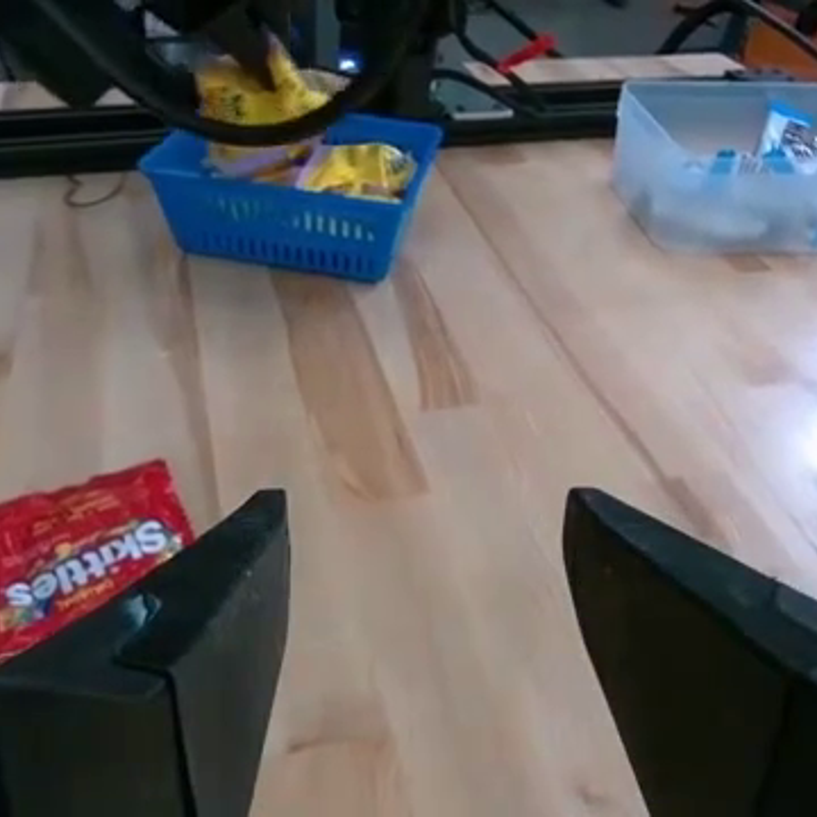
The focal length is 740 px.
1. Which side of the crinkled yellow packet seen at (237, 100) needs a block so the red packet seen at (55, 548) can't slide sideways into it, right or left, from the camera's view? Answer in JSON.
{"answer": "left"}
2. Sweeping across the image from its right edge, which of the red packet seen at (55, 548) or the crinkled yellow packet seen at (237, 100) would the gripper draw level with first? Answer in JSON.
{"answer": "the crinkled yellow packet"}
